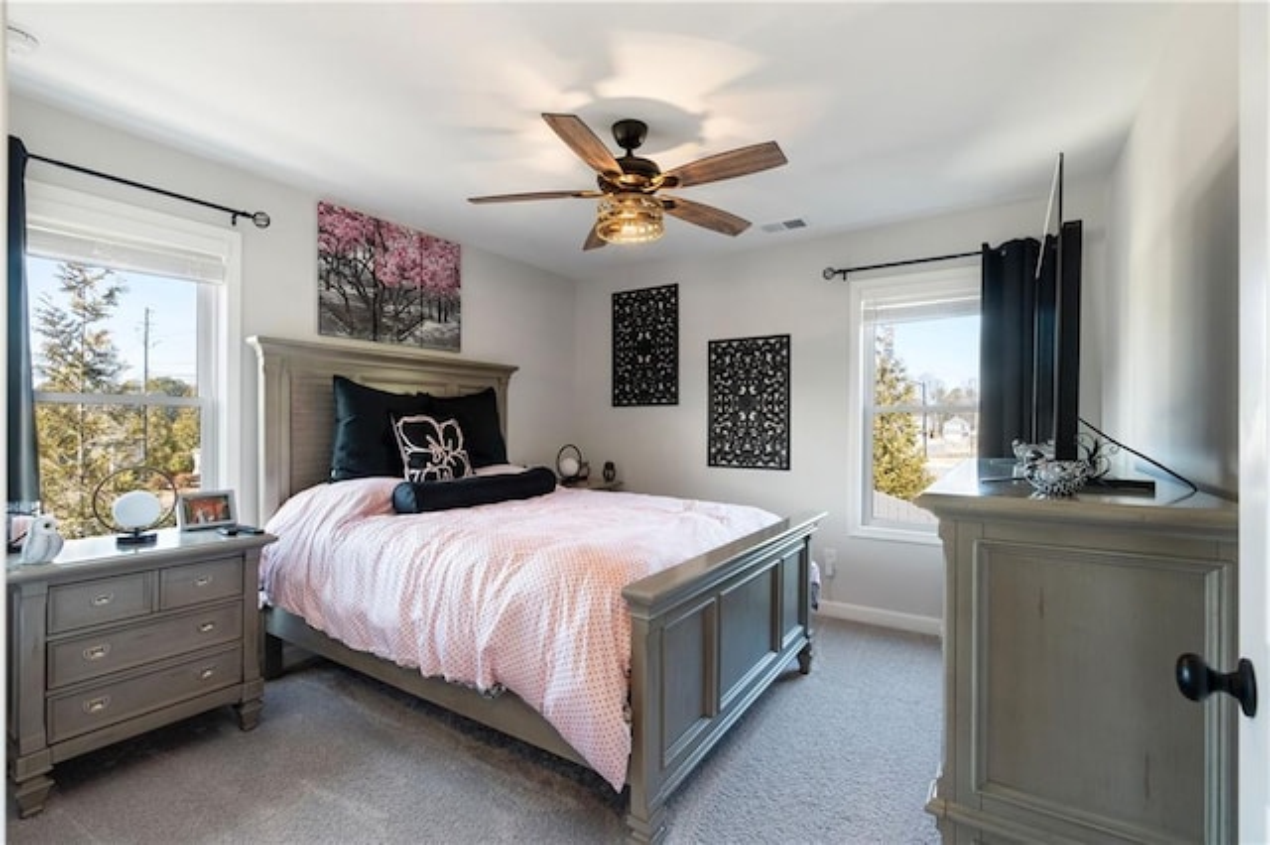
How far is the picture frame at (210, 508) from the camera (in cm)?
262.2
